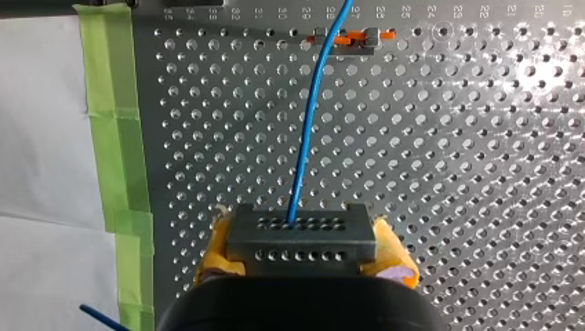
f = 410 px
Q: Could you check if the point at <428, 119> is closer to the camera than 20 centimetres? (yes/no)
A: no
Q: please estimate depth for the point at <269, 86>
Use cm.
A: From the lens, the point at <269, 86> is about 36.4 centimetres away.
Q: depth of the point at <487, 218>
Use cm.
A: From the viewpoint of this photo, the point at <487, 218> is 37.0 centimetres away.
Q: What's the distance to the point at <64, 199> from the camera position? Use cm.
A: The estimated depth of the point at <64, 199> from the camera is 42.5 centimetres.
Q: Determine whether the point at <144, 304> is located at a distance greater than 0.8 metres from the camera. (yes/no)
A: no
